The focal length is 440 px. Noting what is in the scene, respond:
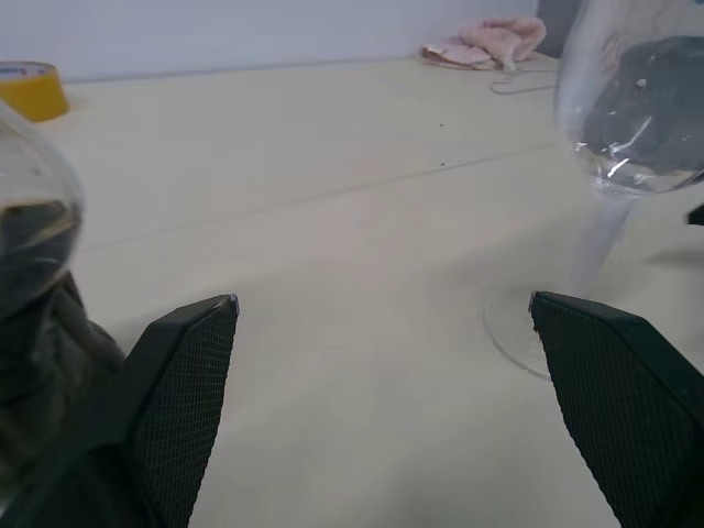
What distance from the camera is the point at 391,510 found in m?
0.149

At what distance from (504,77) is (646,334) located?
0.736 meters

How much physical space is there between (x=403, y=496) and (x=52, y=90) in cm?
54.7

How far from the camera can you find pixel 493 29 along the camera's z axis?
2.595 feet

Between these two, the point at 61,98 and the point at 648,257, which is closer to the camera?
the point at 648,257

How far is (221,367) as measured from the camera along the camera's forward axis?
0.091 metres

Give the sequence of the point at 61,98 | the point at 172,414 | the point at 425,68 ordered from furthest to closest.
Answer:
the point at 425,68
the point at 61,98
the point at 172,414

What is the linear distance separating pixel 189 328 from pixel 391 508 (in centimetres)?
11.1

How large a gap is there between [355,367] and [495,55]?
2.385 feet

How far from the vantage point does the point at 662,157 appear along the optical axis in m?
0.156

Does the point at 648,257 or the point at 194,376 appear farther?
the point at 648,257

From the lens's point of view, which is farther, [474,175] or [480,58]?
[480,58]

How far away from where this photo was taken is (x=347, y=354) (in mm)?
214

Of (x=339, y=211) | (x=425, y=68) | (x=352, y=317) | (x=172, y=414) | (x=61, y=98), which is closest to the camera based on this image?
(x=172, y=414)

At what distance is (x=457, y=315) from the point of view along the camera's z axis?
0.788 ft

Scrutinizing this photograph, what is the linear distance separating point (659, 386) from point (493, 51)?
817 mm

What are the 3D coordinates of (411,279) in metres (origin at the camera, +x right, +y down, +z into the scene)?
(0.037, 0.007, 0.264)

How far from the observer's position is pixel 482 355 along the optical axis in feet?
0.709

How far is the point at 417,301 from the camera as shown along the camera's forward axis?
248 millimetres

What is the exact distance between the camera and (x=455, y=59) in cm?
73.8

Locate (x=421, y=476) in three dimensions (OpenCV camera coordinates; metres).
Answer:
(0.026, 0.075, 0.157)

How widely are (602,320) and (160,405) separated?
75mm

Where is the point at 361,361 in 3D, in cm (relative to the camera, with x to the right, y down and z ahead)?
(0.5, 4.5, 21.1)
